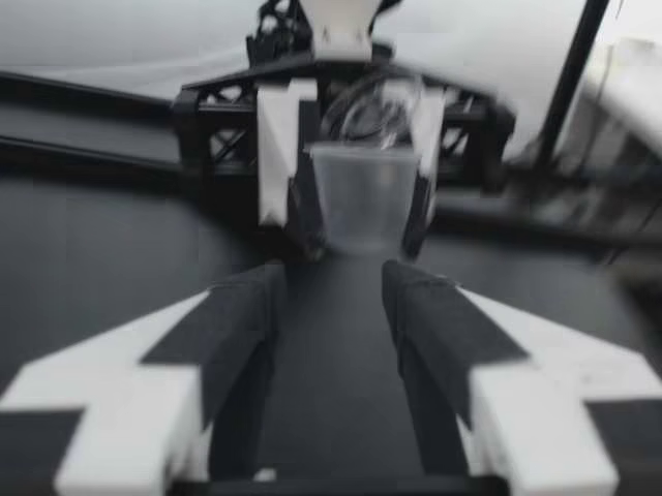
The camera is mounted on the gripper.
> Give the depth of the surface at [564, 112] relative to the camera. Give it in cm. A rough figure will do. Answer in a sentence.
The surface at [564, 112] has a depth from the camera of 77 cm.
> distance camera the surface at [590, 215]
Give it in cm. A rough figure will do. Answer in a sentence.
The surface at [590, 215] has a depth from the camera of 75 cm.
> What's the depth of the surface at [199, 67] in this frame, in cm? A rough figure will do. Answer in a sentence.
Looking through the camera, the surface at [199, 67] is about 91 cm away.
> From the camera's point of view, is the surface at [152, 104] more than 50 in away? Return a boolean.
false
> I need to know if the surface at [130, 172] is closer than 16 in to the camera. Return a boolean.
false
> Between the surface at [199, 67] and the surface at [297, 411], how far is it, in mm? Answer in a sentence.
The actual distance between the surface at [297, 411] and the surface at [199, 67] is close to 631 mm.
